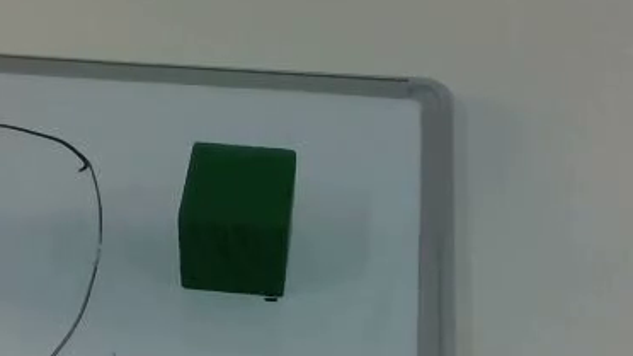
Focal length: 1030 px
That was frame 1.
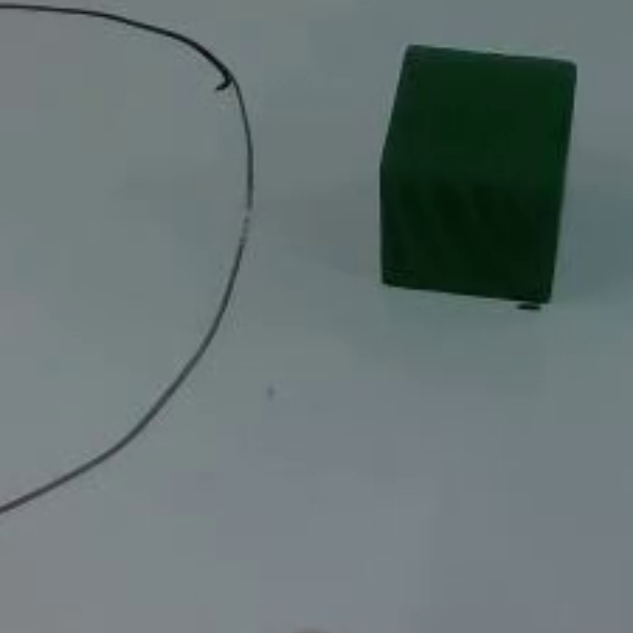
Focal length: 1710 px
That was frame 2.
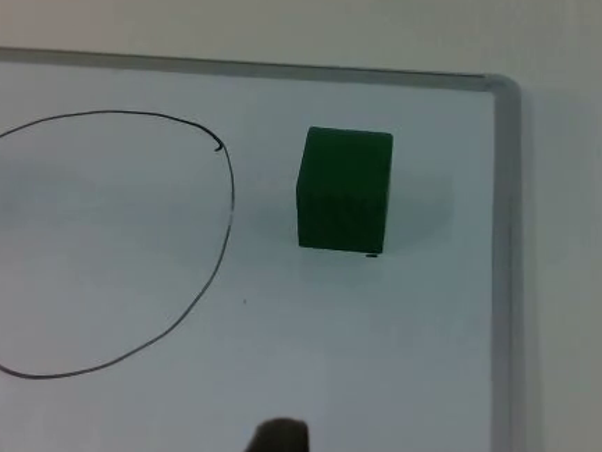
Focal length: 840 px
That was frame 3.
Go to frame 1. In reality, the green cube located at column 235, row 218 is 50mm wide.
